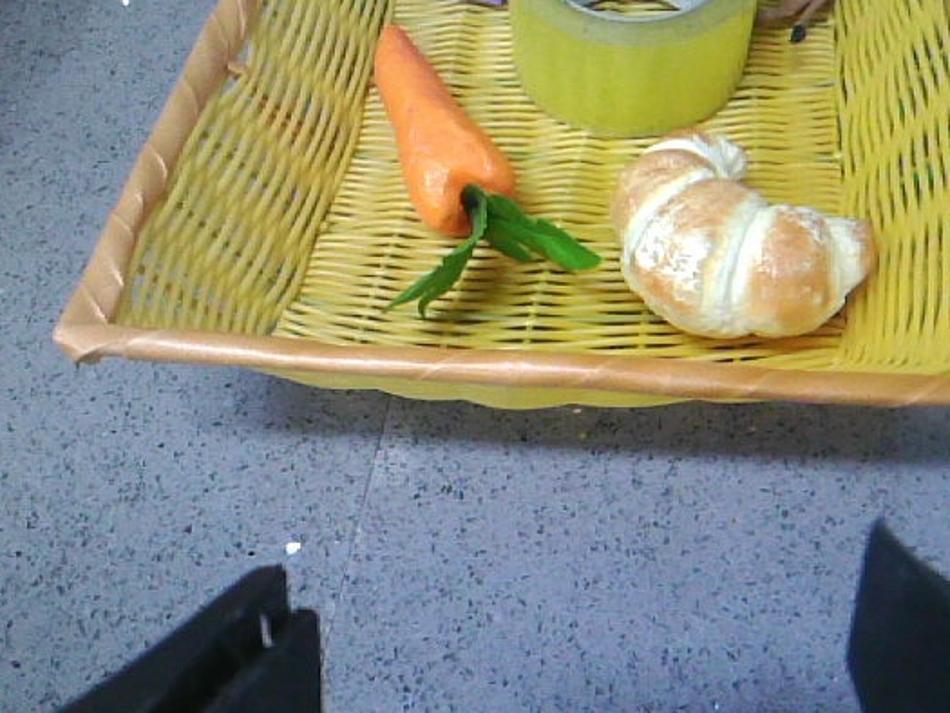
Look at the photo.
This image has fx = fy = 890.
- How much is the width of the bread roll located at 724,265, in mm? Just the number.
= 52
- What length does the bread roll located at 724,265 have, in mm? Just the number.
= 90
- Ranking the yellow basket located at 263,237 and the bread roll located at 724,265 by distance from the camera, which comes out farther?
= yellow basket
